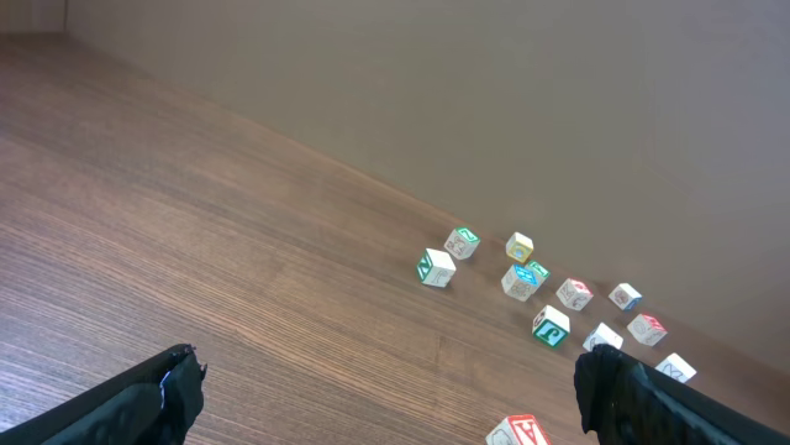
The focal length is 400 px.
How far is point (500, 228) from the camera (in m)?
0.629
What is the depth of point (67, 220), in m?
0.304
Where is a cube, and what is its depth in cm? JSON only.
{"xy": [435, 267], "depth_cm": 43.0}
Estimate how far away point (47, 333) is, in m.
0.233
